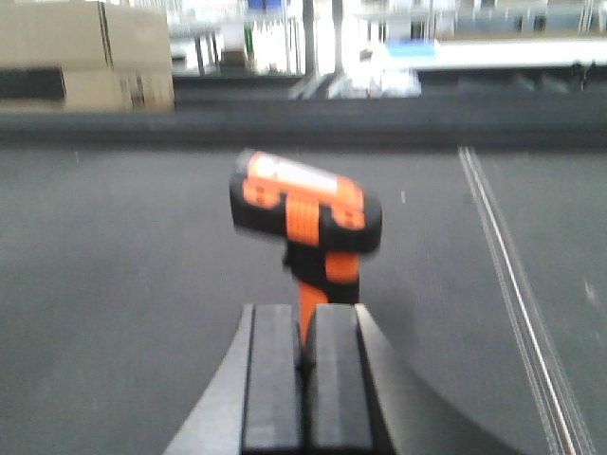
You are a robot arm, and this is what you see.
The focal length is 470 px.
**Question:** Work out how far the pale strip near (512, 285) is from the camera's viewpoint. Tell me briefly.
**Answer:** The range from the camera to the pale strip near (512, 285) is 0.480 meters.

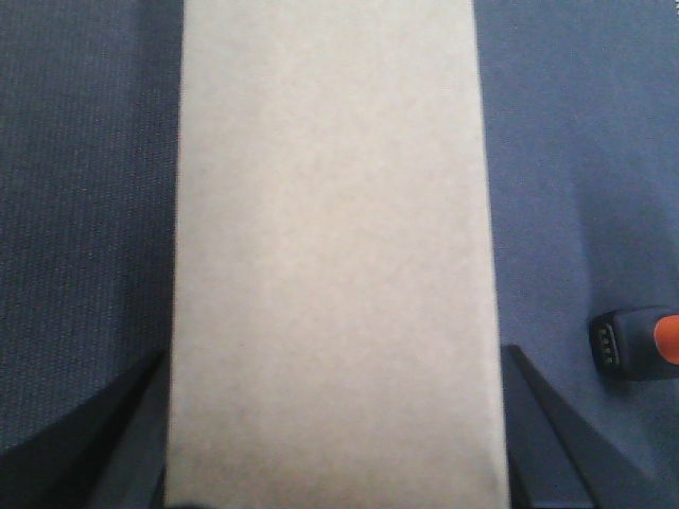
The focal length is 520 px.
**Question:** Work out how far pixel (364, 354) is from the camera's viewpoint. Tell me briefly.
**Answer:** The range from the camera to pixel (364, 354) is 0.078 meters.

